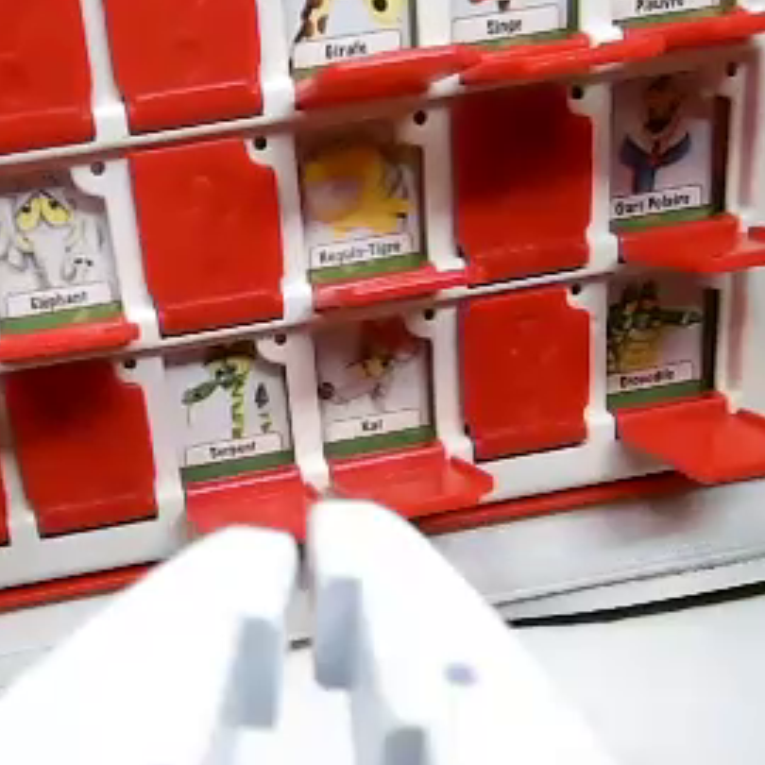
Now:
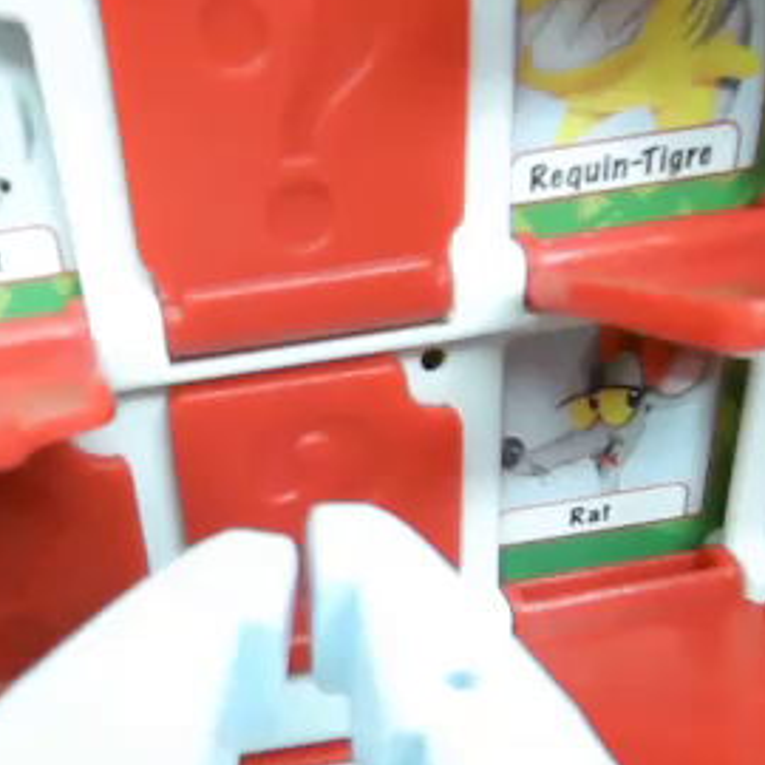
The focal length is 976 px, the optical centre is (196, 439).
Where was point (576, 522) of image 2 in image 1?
[366, 429]
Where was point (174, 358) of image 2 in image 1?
[162, 335]
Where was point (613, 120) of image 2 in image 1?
[353, 231]
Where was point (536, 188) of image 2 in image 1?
[322, 261]
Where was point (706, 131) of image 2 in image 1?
[396, 236]
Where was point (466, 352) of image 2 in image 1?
[294, 335]
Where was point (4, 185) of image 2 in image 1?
[89, 262]
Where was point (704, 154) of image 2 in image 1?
[396, 246]
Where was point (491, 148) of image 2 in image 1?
[295, 244]
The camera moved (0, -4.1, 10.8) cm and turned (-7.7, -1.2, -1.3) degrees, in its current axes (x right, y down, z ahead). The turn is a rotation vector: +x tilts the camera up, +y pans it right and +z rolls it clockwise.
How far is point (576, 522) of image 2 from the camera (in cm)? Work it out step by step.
Same point in image 1: (366, 429)
Lens distortion: small
Corrected for the turn = (366, 429) rotated by (7.7, 1.2, 1.3) degrees = (391, 301)
Shift in y = 301 - 522 = -221 px
Pixels from centre = 301 - 439 = -138 px
Depth = (focal length · move down - pixels from centre · move ahead) / shift = (976 · (-4.1) - (-138) · 10.8) / (-221) = (-4001.6 - (-1490.4)) / (-221) = -2511.2 / (-221) = 11.4 cm
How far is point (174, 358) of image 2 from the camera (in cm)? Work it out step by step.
Same point in image 1: (162, 335)
Lens distortion: small
Corrected for the turn = (162, 335) rotated by (7.7, 1.2, 1.3) degrees = (186, 199)
Shift in y = 199 - 358 = -159 px
Pixels from centre = 199 - 439 = -240 px
Depth = (focal length · move down - pixels from centre · move ahead) / shift = (976 · (-4.1) - (-240) · 10.8) / (-159) = (-4001.6 - (-2592)) / (-159) = -1409.6 / (-159) = 8.9 cm
